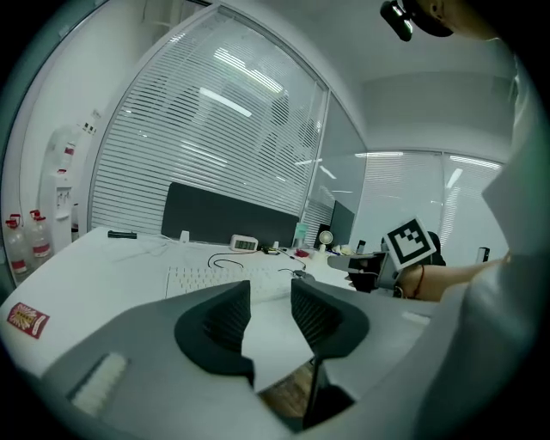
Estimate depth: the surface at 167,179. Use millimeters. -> approx. 457 mm
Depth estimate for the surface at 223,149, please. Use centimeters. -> approx. 58.2 cm
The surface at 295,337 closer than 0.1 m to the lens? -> no
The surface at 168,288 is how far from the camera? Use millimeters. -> approx. 225 mm
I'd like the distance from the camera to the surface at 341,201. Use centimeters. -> approx. 139.1 cm
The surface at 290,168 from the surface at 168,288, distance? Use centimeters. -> approx. 90.5 cm
